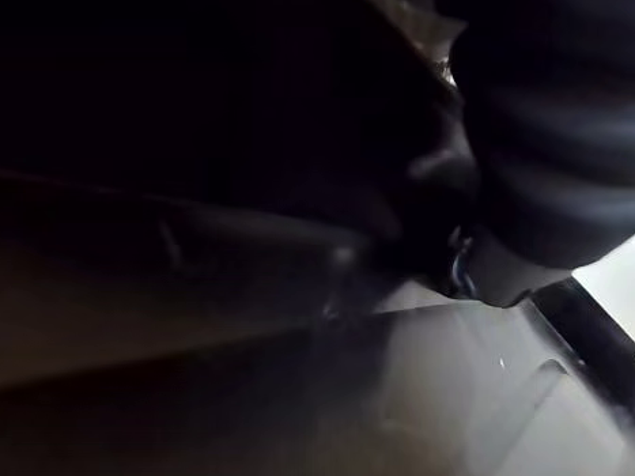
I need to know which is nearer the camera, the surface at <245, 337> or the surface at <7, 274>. surface at <7, 274>
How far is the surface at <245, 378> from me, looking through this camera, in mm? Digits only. 86
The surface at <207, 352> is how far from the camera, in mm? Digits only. 84
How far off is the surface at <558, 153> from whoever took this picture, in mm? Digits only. 85
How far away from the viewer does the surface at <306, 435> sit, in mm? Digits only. 86
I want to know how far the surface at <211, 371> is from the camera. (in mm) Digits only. 83
